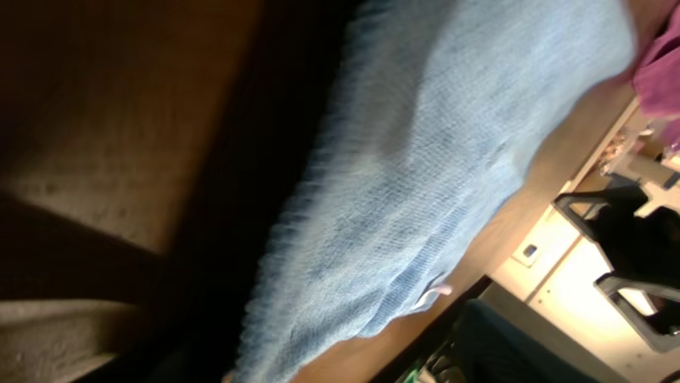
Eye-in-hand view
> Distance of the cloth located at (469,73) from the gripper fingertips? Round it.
9 centimeters
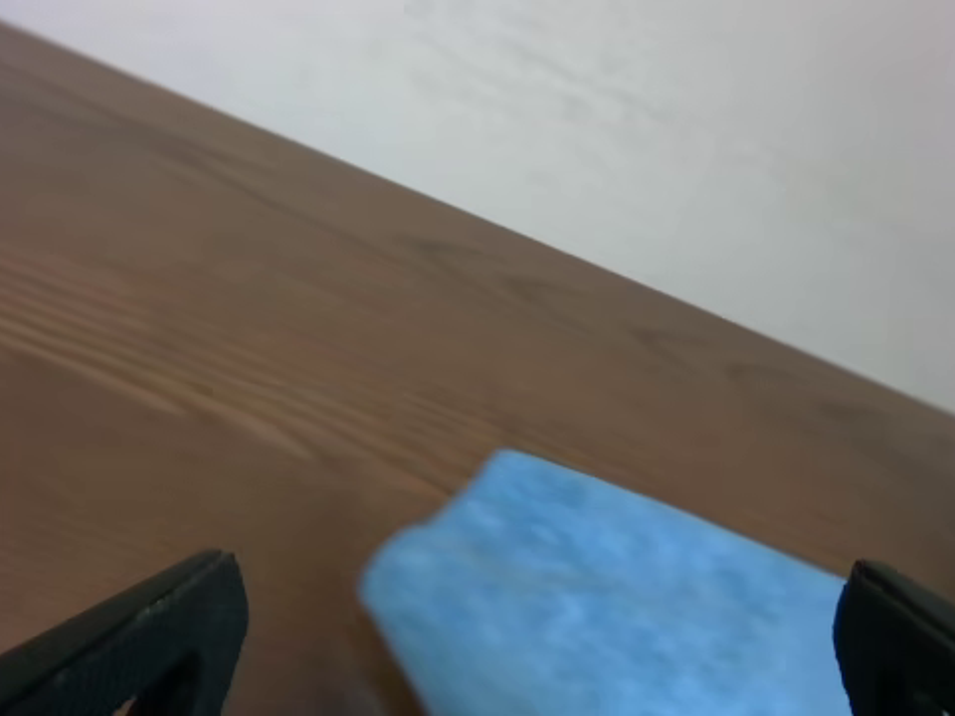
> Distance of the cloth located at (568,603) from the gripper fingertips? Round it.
21 centimeters
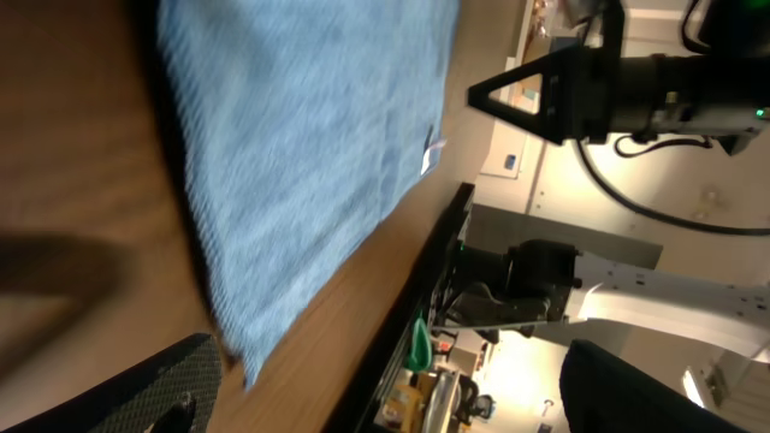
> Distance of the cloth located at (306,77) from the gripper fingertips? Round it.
10 centimeters
